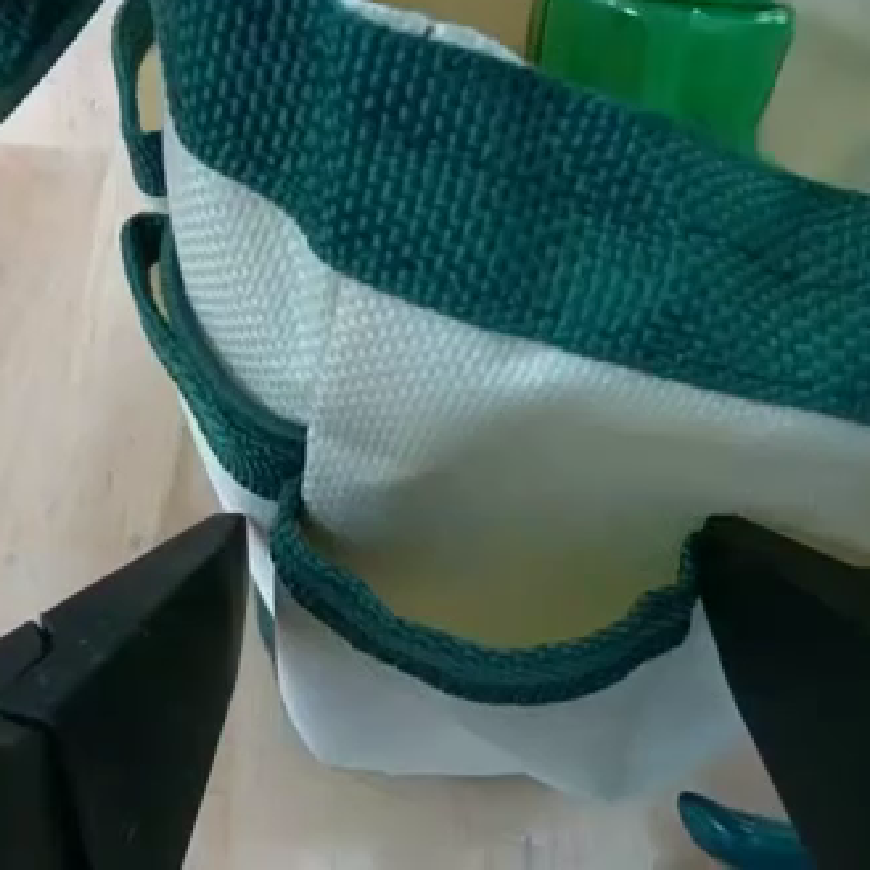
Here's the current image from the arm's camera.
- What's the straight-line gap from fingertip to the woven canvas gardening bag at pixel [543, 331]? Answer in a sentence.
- The separation between the fingertips and the woven canvas gardening bag at pixel [543, 331] measures 4.3 cm.
